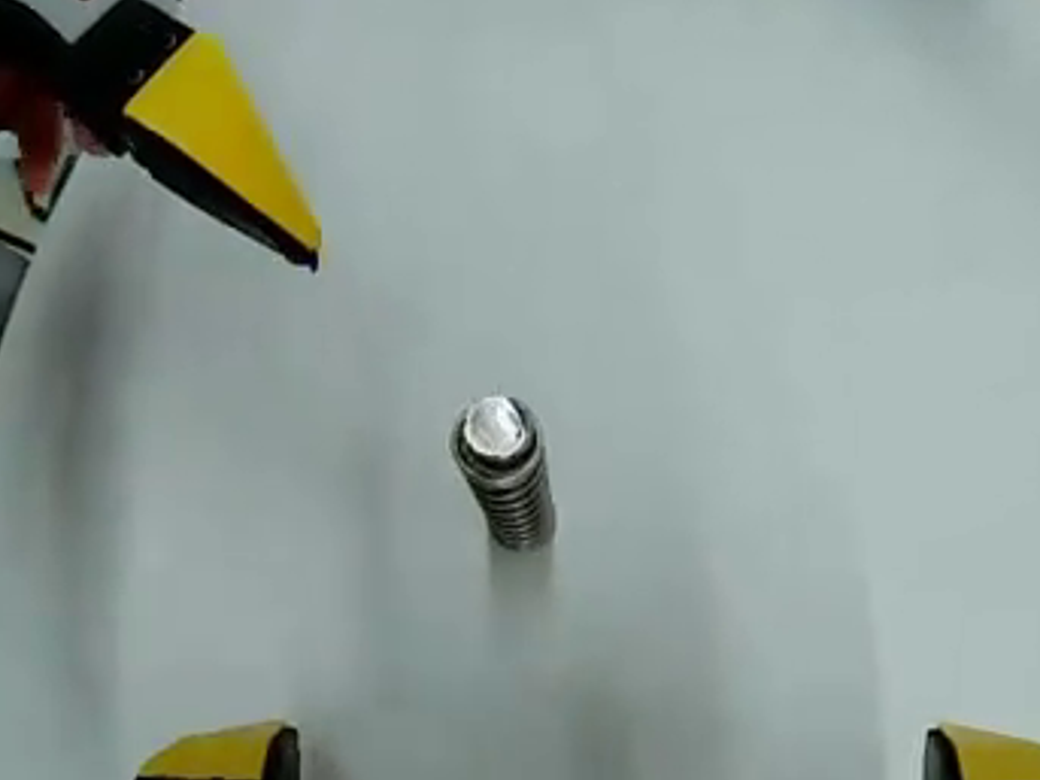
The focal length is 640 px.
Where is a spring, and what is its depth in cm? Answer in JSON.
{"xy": [498, 438], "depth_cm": 10.5}
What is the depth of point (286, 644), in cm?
14.3
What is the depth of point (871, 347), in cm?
18.0
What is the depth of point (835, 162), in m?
0.210
